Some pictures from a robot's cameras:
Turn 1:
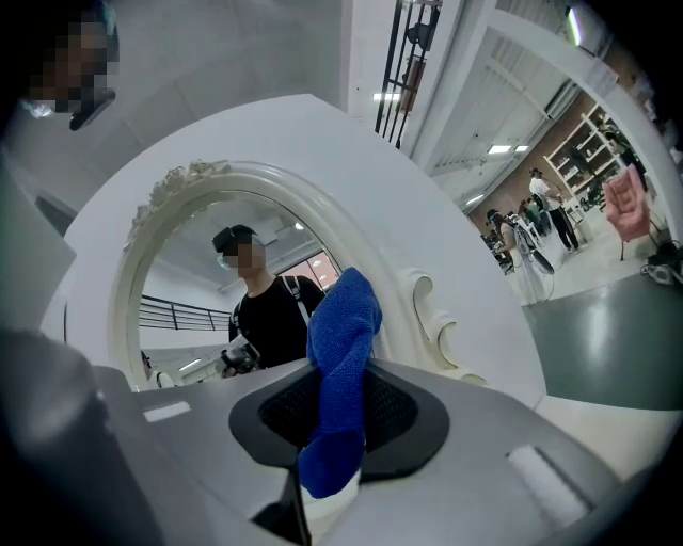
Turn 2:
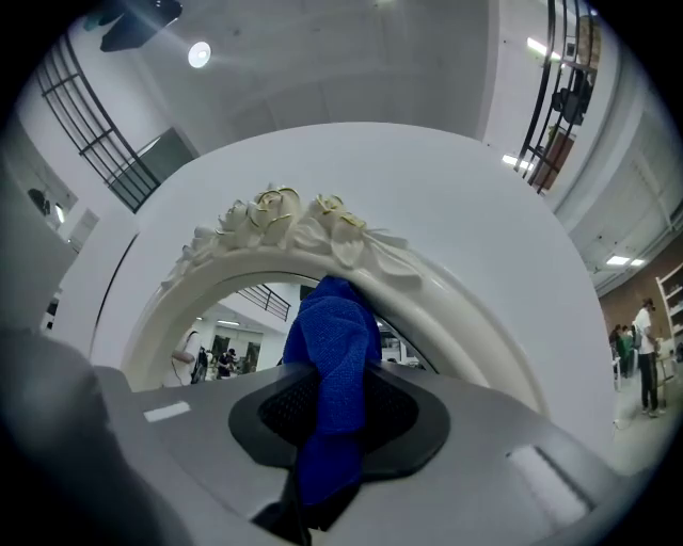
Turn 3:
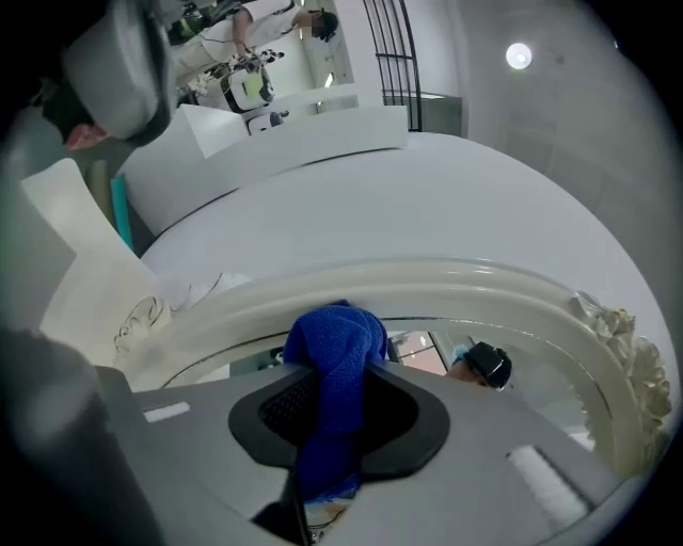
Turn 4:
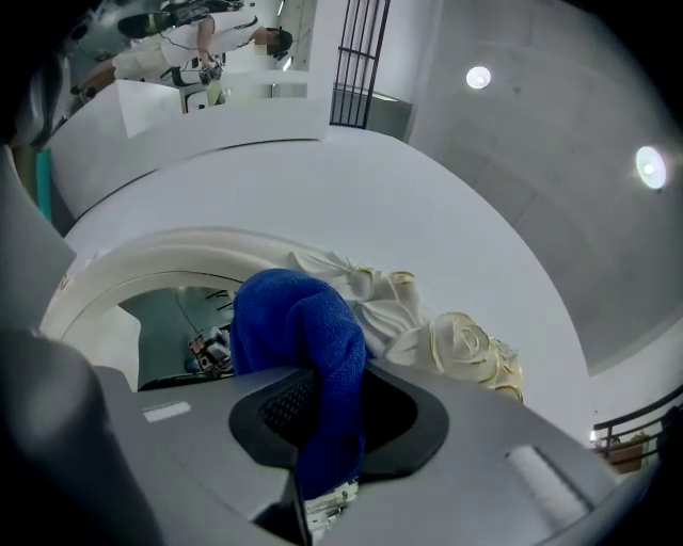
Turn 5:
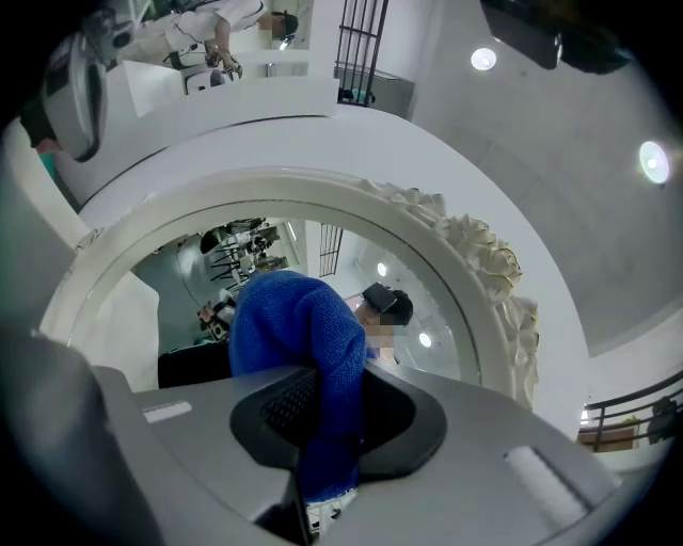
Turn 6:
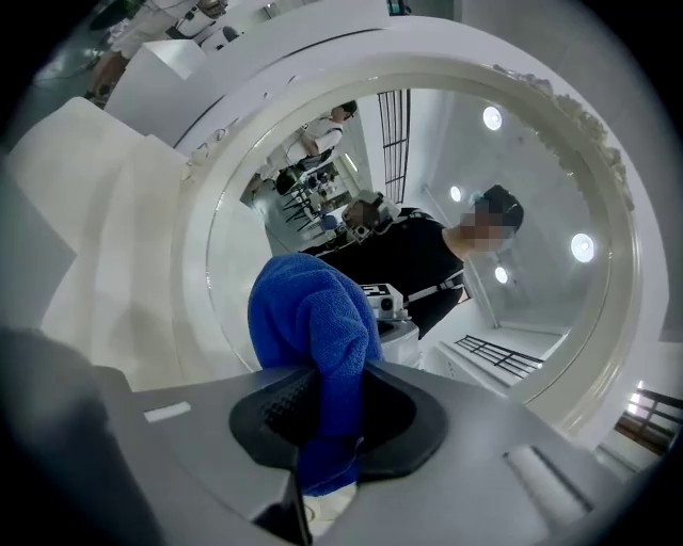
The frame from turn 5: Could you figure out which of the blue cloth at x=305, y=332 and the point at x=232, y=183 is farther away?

The point at x=232, y=183

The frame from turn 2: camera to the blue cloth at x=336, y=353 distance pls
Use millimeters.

Roughly 92mm

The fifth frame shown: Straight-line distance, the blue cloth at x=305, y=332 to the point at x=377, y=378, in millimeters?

Roughly 50mm

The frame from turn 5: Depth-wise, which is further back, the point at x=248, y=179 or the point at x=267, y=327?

The point at x=248, y=179

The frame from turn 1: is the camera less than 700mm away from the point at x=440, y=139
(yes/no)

No

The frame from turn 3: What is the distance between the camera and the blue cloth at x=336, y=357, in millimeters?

Roughly 87mm

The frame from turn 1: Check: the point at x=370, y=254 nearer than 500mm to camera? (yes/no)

Yes

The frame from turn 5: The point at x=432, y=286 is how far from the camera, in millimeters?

Roughly 172mm

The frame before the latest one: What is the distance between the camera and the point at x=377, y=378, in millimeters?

Roughly 78mm

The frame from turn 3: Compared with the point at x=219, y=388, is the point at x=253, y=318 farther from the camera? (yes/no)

Yes

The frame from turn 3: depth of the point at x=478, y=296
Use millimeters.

Roughly 115mm

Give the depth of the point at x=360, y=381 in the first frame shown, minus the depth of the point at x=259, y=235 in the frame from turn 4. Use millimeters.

-67mm

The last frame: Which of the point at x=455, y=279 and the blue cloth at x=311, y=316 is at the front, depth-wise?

The blue cloth at x=311, y=316

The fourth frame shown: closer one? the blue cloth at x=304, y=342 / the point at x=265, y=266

The blue cloth at x=304, y=342

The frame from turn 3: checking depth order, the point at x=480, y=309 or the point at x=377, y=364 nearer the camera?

The point at x=377, y=364

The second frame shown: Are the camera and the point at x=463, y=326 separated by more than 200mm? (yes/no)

No

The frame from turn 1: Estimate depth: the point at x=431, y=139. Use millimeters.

Roughly 1553mm

